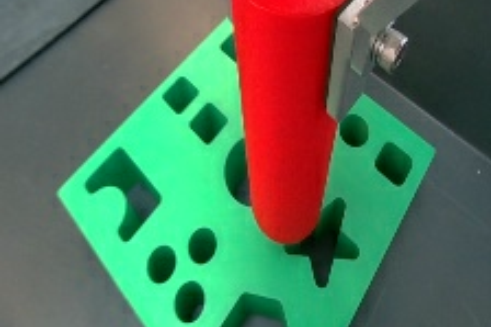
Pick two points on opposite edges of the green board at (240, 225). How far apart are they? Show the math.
Actual span ≈ 23.5 cm
Opposite edges: (100, 147), (362, 293)
Span in pixels = sqrt((362 - 100)^2 + (293 - 147)^2) = 300 px
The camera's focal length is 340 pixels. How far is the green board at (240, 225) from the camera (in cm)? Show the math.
Depth = focal length * actual span / span in pixels = 340 * 23.5 / 300 = 26.6 cm
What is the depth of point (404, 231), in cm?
31.2
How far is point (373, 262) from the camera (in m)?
0.25
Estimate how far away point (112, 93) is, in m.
0.39
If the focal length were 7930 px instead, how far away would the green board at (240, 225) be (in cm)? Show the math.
Depth = focal length * actual span / span in pixels = 7930 * 23.5 / 300 = 621.2 cm
